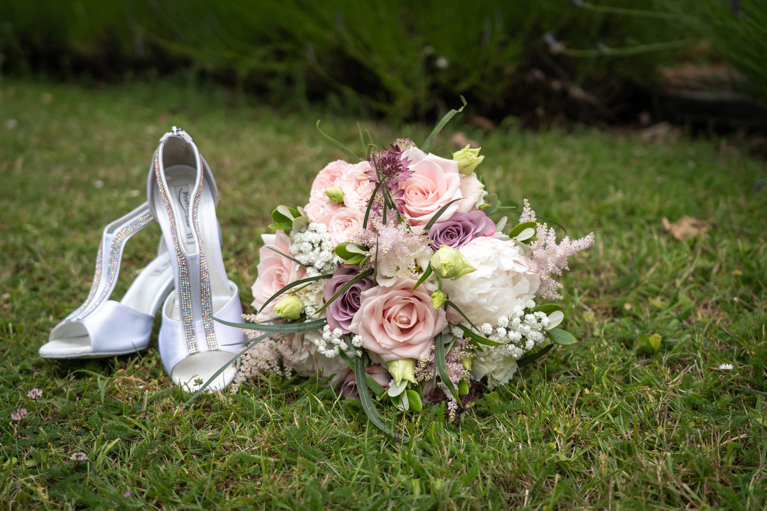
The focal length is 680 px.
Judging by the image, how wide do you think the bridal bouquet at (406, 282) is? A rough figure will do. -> 25 centimetres
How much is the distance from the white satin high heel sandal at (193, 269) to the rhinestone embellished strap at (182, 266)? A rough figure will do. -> 1 centimetre
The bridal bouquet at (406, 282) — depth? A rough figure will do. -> 49 centimetres
